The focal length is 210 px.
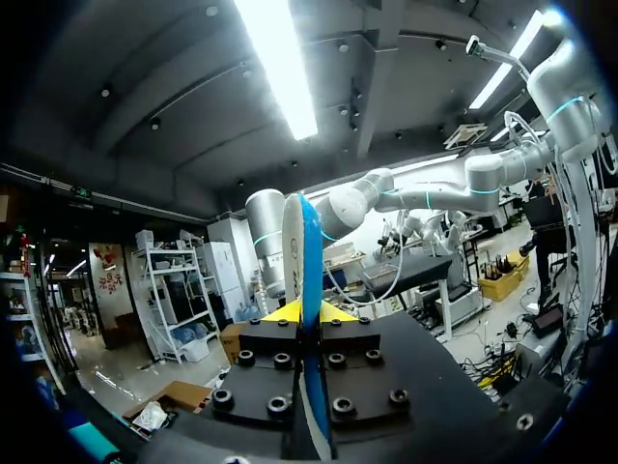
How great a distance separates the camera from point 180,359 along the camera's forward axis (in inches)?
80.36

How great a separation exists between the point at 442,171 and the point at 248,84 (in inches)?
203.65

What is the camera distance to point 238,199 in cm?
506.4

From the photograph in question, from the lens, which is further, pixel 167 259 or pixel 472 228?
pixel 167 259

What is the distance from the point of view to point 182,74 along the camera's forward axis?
139.2 cm

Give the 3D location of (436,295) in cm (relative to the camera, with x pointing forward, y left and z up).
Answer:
(176.9, -132.8, -72.3)

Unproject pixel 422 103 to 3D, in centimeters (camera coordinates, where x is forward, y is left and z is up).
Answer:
(319.5, -230.5, 253.6)

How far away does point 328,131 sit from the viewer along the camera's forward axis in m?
3.760

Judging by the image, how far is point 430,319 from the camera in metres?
1.665

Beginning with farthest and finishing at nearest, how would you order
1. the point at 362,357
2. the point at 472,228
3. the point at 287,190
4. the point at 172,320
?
the point at 287,190 > the point at 172,320 > the point at 472,228 > the point at 362,357

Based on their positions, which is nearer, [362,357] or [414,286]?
[362,357]

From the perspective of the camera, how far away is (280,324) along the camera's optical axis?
8.3 cm

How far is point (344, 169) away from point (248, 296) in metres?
3.784

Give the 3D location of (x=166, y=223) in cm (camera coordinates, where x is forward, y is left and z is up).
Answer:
(366.7, 315.7, 6.4)

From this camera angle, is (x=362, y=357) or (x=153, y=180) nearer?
(x=362, y=357)

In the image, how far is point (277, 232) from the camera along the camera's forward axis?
40.0 centimetres

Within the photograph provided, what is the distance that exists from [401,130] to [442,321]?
434.6 cm

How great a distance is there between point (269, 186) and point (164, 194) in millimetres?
2579

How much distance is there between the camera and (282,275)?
1.225 ft

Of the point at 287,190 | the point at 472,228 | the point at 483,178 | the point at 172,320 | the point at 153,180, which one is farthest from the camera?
the point at 287,190

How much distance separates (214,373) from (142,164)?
339.9 cm

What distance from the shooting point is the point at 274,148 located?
3904 mm

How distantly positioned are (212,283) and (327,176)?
3.534m
